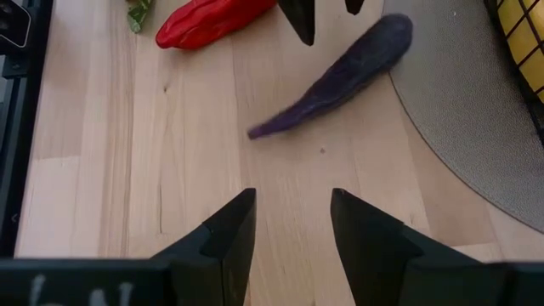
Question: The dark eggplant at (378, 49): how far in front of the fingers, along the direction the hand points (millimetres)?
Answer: 161 millimetres.

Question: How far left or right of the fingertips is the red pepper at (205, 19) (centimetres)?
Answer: Left: 6.9 centimetres.

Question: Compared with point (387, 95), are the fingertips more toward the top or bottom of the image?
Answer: Bottom.

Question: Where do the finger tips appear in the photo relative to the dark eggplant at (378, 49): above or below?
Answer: Below.

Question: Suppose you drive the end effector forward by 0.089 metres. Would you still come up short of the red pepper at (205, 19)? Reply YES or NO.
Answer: YES.

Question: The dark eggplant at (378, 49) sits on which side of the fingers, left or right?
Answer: Right.

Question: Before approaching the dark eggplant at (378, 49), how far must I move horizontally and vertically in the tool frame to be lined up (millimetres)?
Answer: Right: 83 millimetres and up: 56 millimetres.

